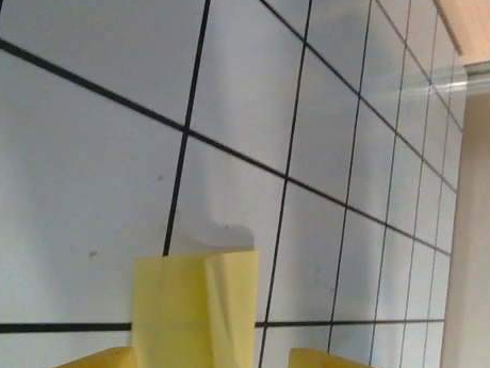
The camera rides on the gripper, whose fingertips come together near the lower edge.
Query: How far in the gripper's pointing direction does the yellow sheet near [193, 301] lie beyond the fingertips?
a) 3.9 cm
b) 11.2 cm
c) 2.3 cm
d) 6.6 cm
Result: b)
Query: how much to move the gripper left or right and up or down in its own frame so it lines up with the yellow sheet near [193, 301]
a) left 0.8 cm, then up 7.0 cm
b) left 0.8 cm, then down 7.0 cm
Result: b)
